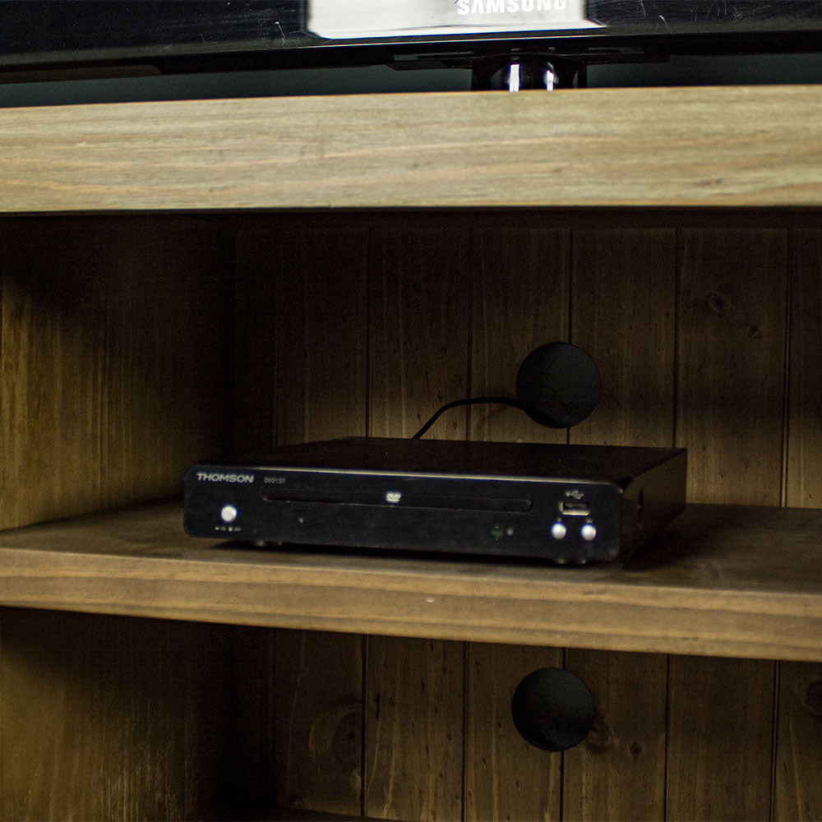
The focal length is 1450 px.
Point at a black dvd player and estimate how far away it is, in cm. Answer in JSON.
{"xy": [443, 499], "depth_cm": 72.6}
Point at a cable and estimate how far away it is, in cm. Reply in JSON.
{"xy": [467, 403], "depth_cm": 95.7}
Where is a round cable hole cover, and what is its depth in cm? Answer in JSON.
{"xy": [558, 385], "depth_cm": 96.5}
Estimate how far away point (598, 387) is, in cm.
96.0
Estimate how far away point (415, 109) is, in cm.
68.8
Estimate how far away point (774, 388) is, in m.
0.937
